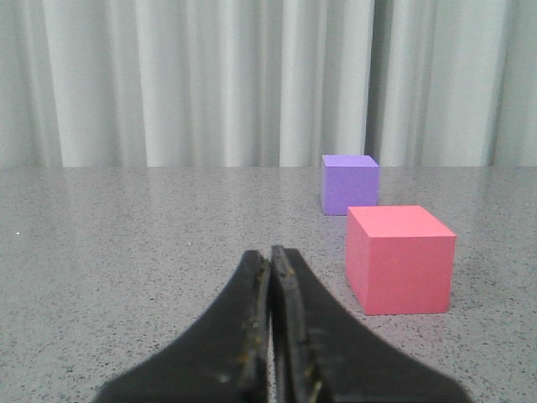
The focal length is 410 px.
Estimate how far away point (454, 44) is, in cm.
68.4
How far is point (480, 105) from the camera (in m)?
0.691
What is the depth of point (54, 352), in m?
0.262
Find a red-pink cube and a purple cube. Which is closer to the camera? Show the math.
Red-pink cube: pixel (399, 253), depth ≈ 28.5 cm
Purple cube: pixel (351, 176), depth ≈ 47.5 cm
Comparison: 28.5 < 47.5
Answer: red-pink cube
